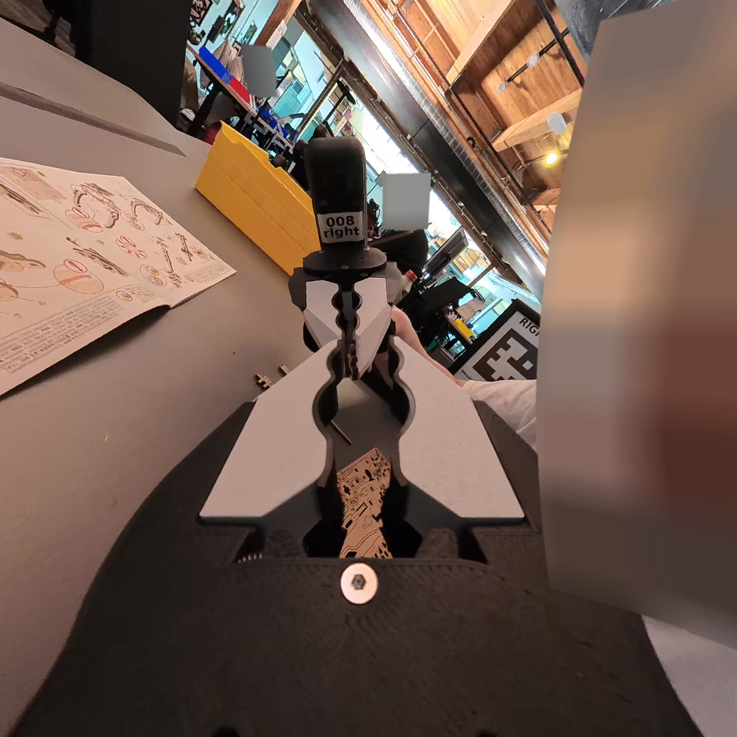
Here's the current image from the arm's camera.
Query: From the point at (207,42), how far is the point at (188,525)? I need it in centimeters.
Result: 609.1
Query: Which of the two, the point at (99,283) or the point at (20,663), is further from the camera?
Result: point at (99,283)
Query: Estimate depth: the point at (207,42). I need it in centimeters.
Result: 396.7
